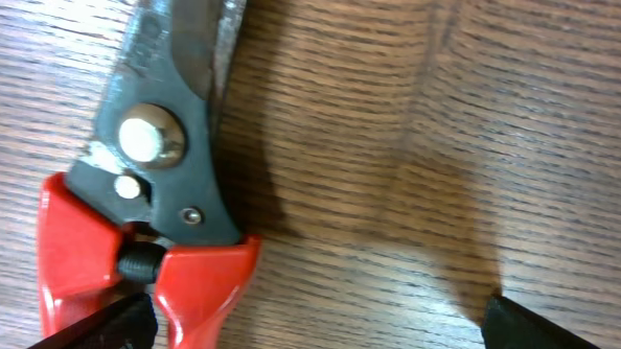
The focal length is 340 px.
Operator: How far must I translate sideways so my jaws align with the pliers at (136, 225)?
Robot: 4cm to the left
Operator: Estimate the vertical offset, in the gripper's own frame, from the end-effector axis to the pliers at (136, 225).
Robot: 3cm up
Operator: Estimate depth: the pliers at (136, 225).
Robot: around 8cm
